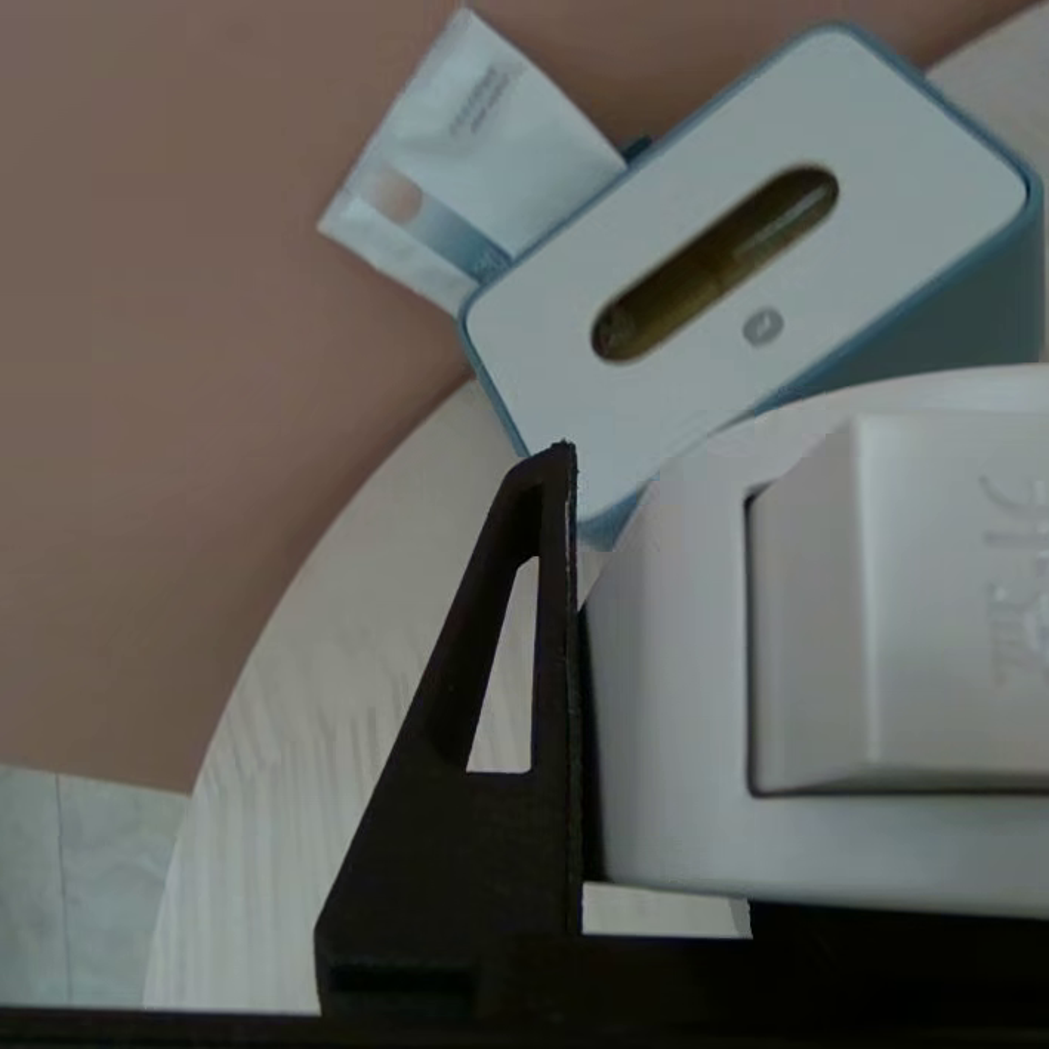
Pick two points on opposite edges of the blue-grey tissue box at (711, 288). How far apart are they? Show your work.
True size ≈ 18.0 cm
Opposite edges: (486, 389), (1013, 155)
Size in pixels = √((1013 − 486)² + (389 − 155)²) = 577 px
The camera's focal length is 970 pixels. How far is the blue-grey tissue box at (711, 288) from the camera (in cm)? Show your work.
Distance from the camera = focal length × true size / size in pixels = 970 × 18.0 / 577 = 30.3 cm
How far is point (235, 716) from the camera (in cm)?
46.8
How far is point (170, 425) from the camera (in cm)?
44.3
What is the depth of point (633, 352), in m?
0.321
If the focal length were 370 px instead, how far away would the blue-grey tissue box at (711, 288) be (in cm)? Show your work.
Distance from the camera = focal length × true size / size in pixels = 370 × 18.0 / 577 = 11.5 cm
